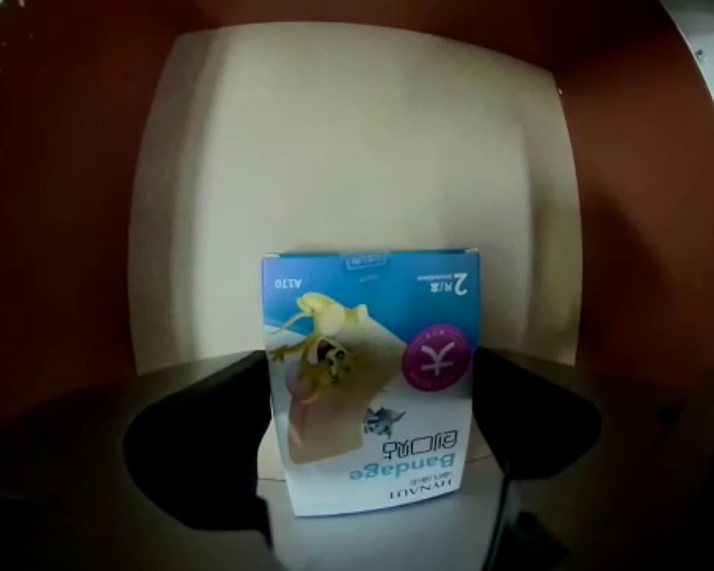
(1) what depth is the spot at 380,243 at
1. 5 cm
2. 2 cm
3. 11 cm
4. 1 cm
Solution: 3
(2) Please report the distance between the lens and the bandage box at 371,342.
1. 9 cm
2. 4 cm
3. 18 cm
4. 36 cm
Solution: 1
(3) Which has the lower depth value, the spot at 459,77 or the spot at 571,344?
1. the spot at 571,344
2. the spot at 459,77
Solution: 2
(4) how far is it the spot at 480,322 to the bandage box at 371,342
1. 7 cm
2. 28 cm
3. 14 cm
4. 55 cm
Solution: 1
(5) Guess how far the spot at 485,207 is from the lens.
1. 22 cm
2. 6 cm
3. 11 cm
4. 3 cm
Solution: 3
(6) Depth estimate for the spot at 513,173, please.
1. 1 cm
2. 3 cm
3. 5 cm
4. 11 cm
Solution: 4
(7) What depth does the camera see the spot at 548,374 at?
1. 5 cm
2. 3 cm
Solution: 1
